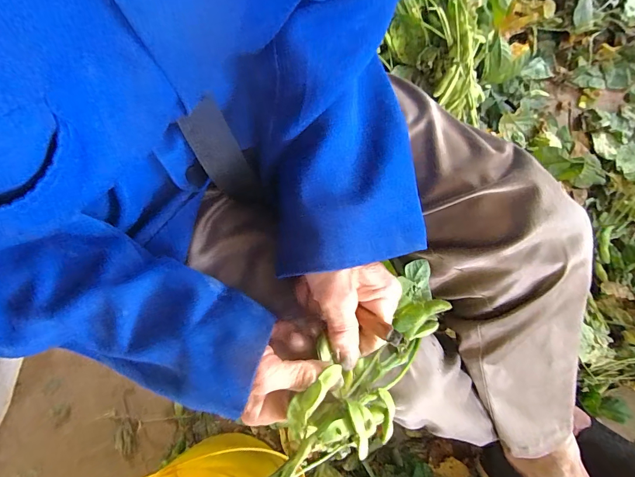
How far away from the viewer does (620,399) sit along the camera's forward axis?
1.987ft

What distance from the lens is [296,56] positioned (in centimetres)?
25.7

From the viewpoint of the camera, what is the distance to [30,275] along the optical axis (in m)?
0.236

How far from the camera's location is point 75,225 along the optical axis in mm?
265

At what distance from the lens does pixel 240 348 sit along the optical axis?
0.755 feet

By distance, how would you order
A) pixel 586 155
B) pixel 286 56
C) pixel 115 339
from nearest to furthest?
pixel 115 339, pixel 286 56, pixel 586 155

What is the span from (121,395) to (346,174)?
576mm

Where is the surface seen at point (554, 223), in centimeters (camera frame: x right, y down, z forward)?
(18.3, -1.1, 28.3)

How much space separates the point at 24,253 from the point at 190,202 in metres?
0.114

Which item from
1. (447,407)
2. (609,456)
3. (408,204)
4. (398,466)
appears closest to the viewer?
(408,204)

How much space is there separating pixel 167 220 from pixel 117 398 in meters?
0.466

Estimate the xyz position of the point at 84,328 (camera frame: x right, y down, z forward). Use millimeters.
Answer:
(-158, 61, 243)

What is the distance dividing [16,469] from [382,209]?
0.730 m

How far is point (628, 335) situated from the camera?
0.536m

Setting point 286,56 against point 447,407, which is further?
point 447,407

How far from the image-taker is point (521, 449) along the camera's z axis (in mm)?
409

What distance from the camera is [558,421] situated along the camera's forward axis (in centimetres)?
40.5

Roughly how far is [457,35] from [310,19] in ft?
1.217

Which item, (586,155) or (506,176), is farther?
(586,155)

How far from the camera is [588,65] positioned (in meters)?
0.756

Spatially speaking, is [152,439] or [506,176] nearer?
[506,176]

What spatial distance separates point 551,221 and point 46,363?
0.751 meters

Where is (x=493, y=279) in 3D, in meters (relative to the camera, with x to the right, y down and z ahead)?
(0.151, 0.036, 0.311)
